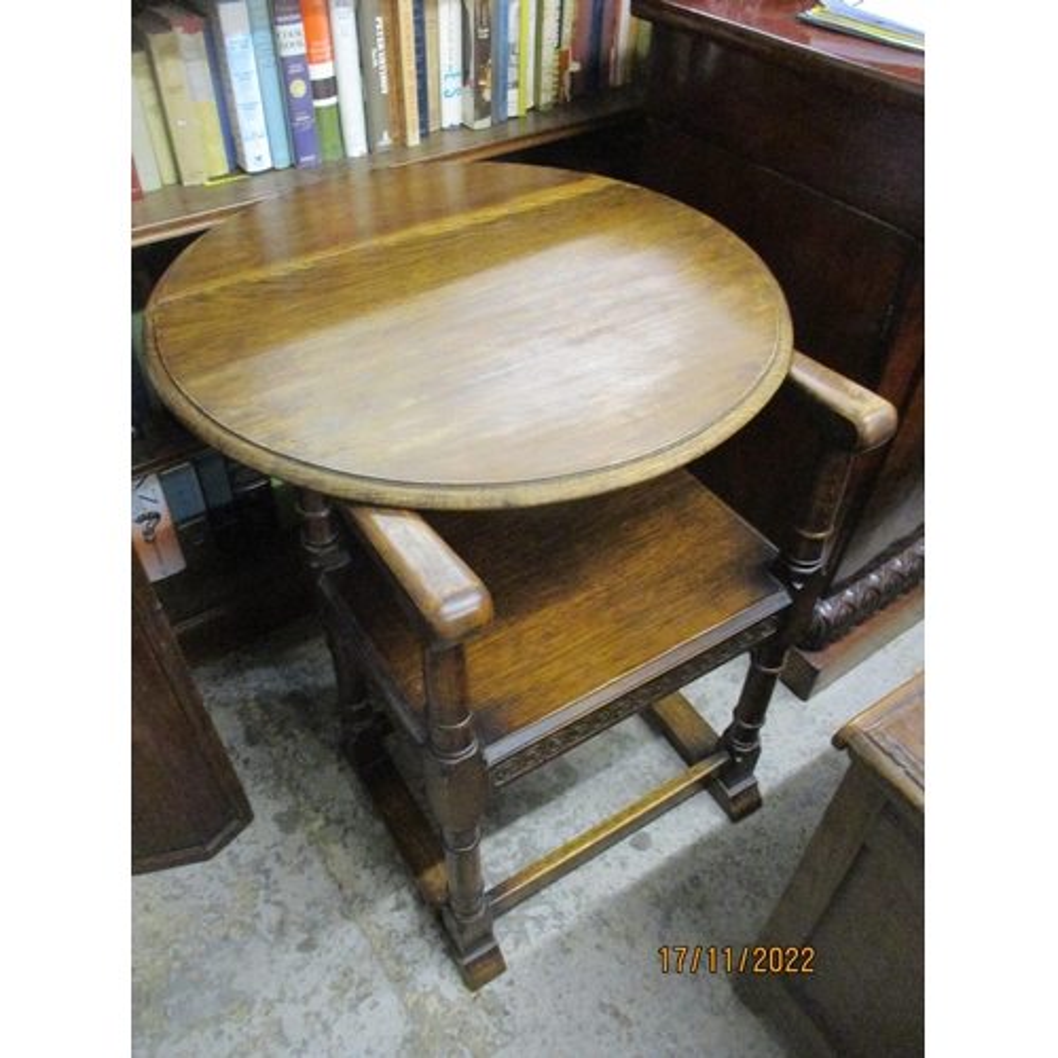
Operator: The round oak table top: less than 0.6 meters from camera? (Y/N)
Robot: N.
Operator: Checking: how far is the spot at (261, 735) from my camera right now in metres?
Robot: About 1.81 meters.
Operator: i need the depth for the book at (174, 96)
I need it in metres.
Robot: About 1.47 meters.
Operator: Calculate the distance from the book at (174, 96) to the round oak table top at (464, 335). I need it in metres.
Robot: About 0.52 meters.
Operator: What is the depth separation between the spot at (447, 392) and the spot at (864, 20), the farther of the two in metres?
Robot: About 0.23 meters.
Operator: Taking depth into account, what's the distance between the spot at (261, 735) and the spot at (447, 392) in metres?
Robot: About 0.82 meters.
